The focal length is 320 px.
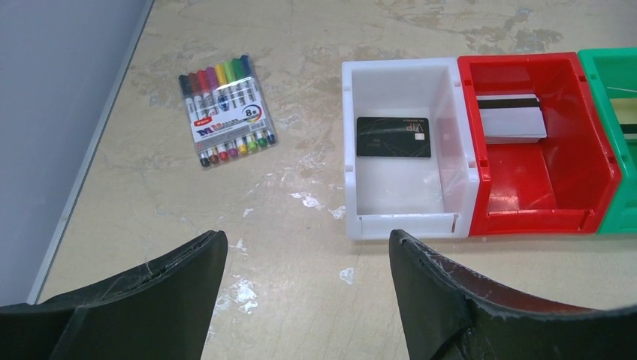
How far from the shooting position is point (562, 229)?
311 mm

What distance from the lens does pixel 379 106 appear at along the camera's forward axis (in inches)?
15.37

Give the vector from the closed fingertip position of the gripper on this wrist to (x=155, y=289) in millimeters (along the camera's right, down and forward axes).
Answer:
(-36, 3, -64)

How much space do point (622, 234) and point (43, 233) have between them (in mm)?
665

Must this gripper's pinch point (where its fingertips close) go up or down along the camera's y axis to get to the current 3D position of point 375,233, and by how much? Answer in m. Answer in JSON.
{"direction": "down", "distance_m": 0.025}

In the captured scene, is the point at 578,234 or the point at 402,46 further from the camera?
the point at 402,46

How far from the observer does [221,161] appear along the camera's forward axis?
39.7 centimetres

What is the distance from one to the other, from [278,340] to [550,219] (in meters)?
0.290

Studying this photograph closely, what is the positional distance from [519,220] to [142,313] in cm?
32.5

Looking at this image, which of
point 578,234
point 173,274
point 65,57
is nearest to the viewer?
point 173,274

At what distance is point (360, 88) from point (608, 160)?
0.241m

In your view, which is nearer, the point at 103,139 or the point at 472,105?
the point at 472,105

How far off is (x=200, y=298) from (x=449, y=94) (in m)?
0.305

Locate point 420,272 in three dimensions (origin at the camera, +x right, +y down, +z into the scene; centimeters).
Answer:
(3.1, 2.8, 10.2)

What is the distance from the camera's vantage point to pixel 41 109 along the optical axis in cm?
39.0

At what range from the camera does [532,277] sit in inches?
12.84

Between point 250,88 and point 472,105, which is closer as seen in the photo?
point 472,105

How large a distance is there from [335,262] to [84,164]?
1.185 feet

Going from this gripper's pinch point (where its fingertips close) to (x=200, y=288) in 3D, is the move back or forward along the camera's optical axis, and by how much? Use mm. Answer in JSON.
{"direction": "back", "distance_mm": 34}

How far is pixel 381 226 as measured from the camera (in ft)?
1.036

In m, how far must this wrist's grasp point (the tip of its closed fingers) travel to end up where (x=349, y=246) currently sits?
0.210

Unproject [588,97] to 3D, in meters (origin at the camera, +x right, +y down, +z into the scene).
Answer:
(0.255, -0.082, 0.307)

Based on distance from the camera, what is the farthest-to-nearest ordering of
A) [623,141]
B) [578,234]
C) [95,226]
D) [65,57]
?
[65,57]
[95,226]
[578,234]
[623,141]

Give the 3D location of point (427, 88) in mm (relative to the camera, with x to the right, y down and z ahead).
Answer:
(116, -107, 361)

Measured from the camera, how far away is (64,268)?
1.196ft

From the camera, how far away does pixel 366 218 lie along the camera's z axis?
1.028 feet

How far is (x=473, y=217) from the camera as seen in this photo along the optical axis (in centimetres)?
30.6
